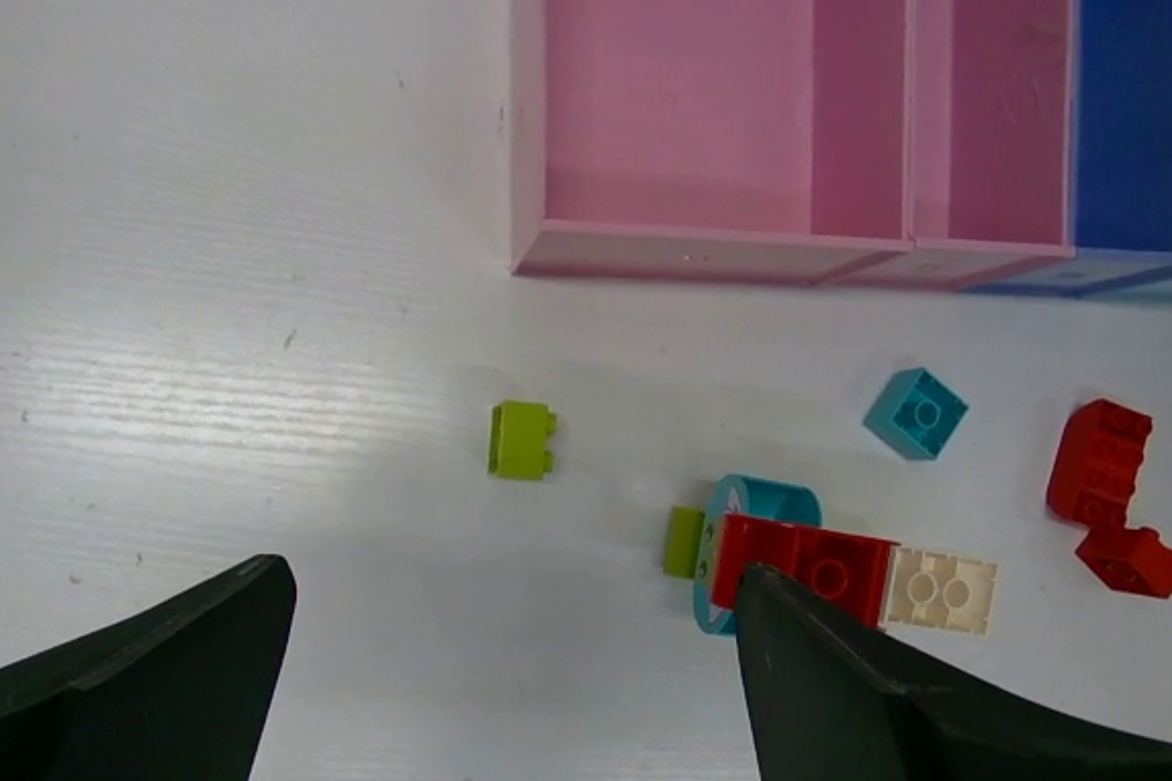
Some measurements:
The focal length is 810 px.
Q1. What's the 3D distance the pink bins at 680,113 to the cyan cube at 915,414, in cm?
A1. around 17.6 cm

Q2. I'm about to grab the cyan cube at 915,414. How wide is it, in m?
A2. around 0.038 m

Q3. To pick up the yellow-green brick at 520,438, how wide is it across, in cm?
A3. around 2.4 cm

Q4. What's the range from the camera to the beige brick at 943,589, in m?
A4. around 0.314 m

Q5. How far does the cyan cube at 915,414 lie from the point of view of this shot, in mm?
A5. around 373 mm

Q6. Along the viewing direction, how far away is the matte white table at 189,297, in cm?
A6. around 33.2 cm

